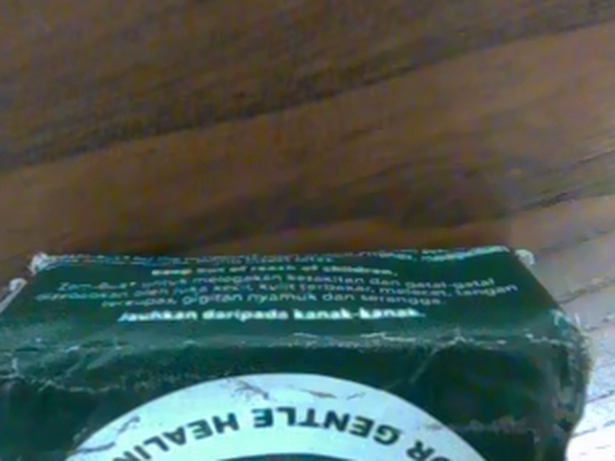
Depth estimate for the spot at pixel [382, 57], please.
0.08 metres
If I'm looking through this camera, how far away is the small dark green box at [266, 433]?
0.06 metres
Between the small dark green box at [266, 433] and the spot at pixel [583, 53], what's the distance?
0.06 metres
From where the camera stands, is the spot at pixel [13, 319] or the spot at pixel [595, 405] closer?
the spot at pixel [13, 319]
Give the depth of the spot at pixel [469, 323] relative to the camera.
0.06 metres
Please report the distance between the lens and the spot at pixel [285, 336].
0.06 metres
